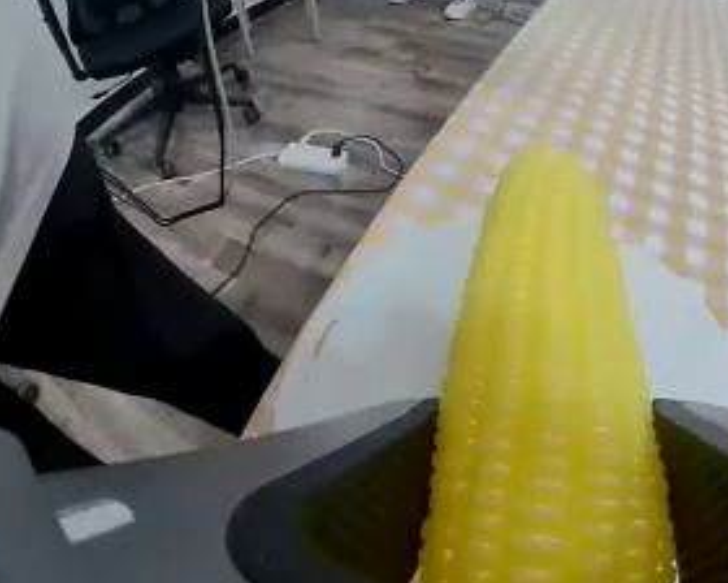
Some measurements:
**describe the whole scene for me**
A yellow corn cob is in front of the camera, between the dark gripper parts, above a table with a yellow and white checkered covering and a white area on it. To the left is someone in black pants, with a black office chair behind on a grey wood-look floor. A white power strip with black and white cables lies on the floor.

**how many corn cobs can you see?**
just one

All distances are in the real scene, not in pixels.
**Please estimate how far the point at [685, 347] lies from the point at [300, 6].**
2.60m.

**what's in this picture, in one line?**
A close view of a yellow corn cob at a dark gripper, over a checkered table with an office chair and cables on the floor behind.

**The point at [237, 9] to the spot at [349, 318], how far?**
2.05m.

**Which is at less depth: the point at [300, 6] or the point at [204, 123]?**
The point at [204, 123].

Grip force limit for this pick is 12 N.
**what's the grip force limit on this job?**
12 N

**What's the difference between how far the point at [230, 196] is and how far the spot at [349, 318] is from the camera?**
1.18m.

